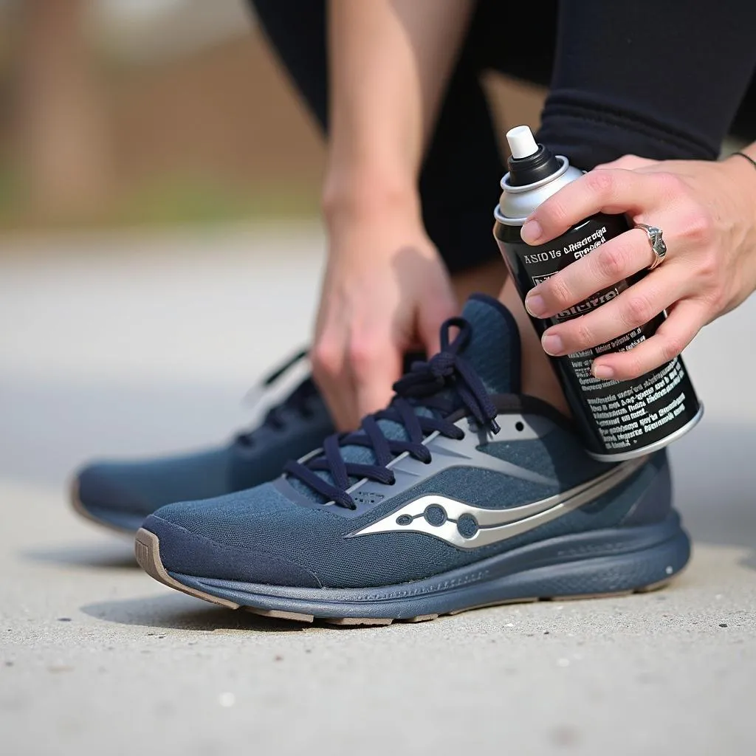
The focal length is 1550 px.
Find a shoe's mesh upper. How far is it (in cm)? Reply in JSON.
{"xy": [399, 556], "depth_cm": 78.3}
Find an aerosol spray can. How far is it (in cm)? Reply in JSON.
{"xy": [589, 396], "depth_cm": 77.6}
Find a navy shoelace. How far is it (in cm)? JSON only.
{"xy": [402, 410], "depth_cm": 82.3}
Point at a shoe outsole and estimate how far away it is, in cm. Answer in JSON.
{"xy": [164, 576], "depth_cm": 76.2}
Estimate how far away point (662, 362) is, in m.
0.747
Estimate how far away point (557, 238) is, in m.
0.739
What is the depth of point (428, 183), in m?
1.062
